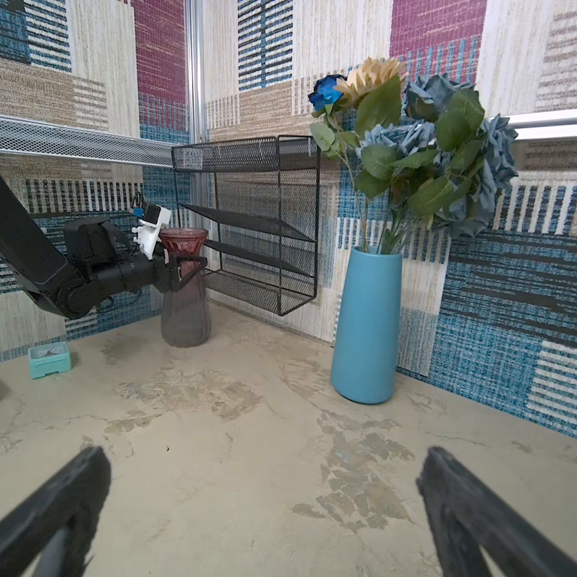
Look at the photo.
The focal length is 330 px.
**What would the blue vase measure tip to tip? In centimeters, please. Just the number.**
21.0

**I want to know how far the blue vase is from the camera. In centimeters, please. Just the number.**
45.8

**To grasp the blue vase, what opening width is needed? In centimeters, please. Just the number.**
8.5

